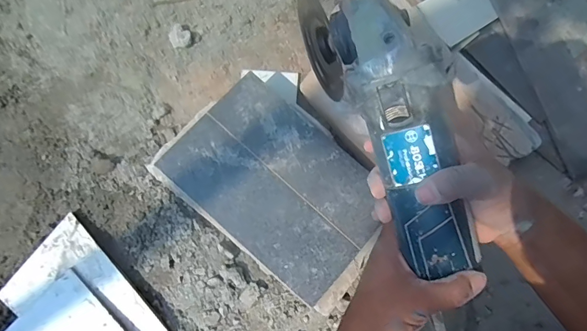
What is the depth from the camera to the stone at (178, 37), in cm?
66.4
